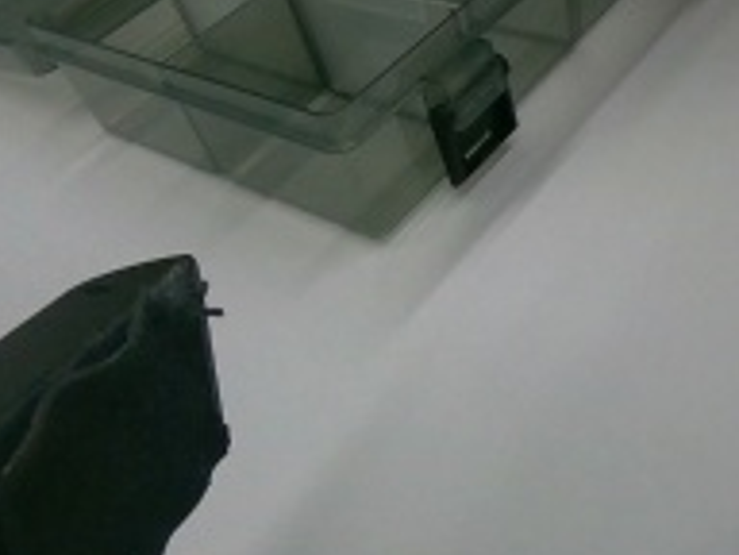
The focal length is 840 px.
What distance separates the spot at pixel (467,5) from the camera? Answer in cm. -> Maybe 21.0 cm.
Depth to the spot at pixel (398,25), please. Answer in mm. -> 229 mm.
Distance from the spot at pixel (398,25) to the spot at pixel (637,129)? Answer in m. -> I get 0.071 m.
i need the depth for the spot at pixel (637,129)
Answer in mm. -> About 229 mm from the camera.
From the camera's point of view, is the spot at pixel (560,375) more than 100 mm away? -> yes
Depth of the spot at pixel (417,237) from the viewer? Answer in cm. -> Depth: 22.4 cm.
